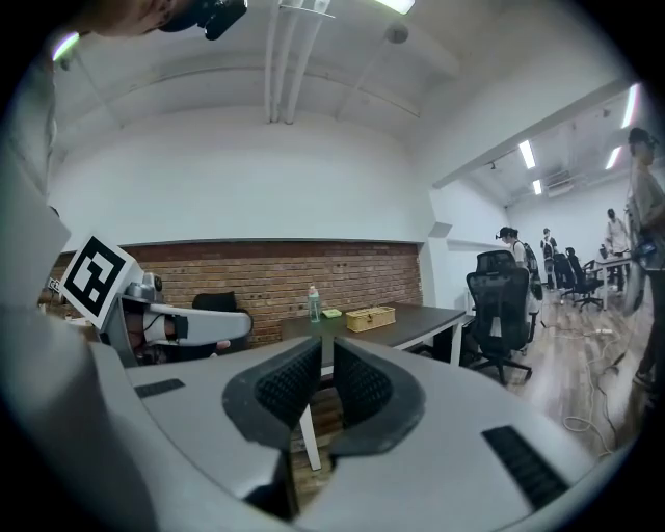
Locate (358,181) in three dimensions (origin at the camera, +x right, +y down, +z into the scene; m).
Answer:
(0.300, -0.847, 1.549)

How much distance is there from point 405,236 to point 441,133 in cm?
139.8

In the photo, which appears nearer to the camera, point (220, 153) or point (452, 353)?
point (452, 353)

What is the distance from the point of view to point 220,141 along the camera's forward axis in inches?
43.56

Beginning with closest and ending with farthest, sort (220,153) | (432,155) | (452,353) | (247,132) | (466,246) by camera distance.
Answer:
1. (452,353)
2. (220,153)
3. (247,132)
4. (432,155)
5. (466,246)

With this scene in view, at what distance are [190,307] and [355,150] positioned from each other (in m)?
2.308

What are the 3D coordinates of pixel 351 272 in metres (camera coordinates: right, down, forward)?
(0.207, 0.116, 1.531)

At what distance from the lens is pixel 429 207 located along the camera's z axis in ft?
5.381

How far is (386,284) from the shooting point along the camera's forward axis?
1649 millimetres

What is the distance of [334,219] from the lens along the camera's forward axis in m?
1.391

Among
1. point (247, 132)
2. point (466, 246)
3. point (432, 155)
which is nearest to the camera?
point (247, 132)

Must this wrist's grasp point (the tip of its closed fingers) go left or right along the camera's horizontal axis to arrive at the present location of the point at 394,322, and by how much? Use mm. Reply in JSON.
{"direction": "right", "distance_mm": 423}

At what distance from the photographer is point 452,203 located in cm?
214.3

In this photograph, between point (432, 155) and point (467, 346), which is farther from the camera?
point (432, 155)

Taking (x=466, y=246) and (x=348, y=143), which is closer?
(x=348, y=143)

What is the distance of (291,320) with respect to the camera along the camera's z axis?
47.58 inches

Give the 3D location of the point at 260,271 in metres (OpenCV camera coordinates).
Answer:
(-0.593, 0.091, 1.254)

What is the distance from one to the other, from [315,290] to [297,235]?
470 mm

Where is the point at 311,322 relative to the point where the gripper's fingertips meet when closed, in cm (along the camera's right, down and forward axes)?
(-14.1, 41.5, 103.1)

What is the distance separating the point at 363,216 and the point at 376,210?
0.654 ft

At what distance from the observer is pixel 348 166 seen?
1536mm

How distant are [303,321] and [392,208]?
4.844 ft

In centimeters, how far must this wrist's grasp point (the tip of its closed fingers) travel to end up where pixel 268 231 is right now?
122.0

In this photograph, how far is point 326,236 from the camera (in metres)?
1.348

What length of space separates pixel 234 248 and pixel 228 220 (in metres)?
0.244

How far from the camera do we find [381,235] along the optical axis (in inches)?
60.92

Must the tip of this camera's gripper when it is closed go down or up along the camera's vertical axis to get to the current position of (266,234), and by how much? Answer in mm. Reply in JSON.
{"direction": "up", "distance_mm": 264}
